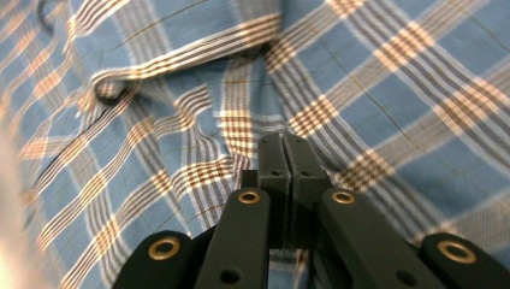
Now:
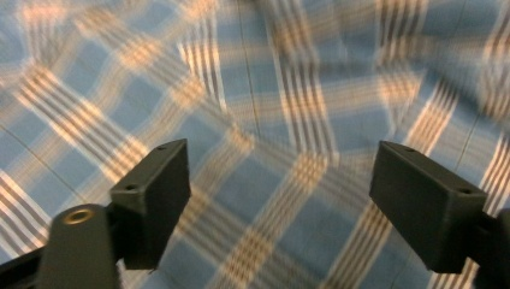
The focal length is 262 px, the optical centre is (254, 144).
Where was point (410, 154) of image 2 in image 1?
on the gripper
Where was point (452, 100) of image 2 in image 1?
out of view
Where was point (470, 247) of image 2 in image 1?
on the gripper
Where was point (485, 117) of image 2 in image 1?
out of view
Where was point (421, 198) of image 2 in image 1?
on the gripper
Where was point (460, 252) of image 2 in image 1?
on the gripper
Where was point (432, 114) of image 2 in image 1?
out of view
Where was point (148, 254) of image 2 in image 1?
on the gripper
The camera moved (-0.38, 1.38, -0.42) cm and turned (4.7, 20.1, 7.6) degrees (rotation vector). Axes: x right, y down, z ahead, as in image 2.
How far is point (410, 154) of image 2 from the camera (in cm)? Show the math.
In image 1: it moves with the camera, so can't triangulate
Depth by eye ≈ 8.0 cm
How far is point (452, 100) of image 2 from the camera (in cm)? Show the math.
In image 1: out of view, so can't triangulate
Depth by eye ≈ 12.4 cm
